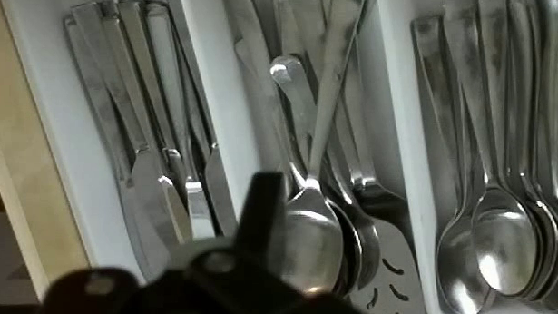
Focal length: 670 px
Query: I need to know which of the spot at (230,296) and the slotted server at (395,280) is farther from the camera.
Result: The slotted server at (395,280) is further.
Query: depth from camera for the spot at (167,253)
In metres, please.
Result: It's 0.516m away.
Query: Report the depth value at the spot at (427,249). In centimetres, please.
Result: 42.7cm, roughly.
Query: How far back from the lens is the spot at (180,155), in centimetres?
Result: Somewhere near 47.7cm.
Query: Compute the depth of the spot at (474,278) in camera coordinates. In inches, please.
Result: 16.9in from the camera.
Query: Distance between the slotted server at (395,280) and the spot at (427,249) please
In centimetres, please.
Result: I get 3.7cm.
